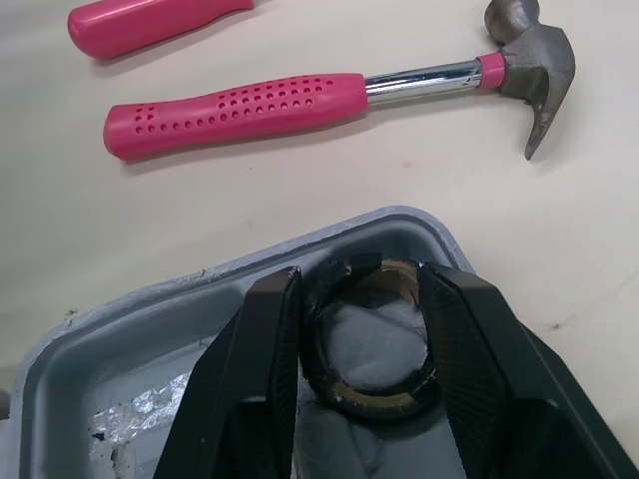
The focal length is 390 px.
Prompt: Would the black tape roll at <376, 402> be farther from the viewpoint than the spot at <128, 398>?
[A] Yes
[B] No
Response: B

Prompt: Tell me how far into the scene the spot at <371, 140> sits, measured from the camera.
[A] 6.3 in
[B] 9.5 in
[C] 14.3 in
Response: A

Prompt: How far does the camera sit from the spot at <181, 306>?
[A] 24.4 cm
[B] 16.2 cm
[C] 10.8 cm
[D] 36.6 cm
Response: C

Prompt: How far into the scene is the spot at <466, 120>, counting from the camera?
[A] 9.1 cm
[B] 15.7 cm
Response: B

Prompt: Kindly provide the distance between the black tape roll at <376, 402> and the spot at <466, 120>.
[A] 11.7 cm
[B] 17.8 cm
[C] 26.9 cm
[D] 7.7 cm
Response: A

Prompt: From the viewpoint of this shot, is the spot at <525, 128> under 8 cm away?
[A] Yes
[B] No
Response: B

